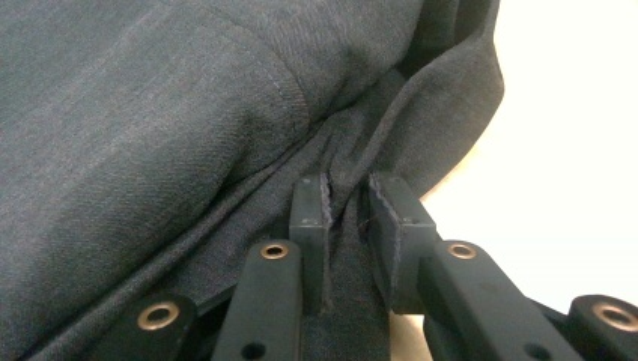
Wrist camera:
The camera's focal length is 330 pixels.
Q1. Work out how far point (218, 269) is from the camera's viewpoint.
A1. 3.6 inches

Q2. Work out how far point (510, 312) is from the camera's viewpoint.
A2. 2.1 inches

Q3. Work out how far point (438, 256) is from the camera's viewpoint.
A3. 2.7 inches

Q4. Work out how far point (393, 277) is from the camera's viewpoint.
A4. 3.0 inches

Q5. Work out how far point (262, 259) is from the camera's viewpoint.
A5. 2.7 inches

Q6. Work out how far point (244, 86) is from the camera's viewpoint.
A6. 3.3 inches

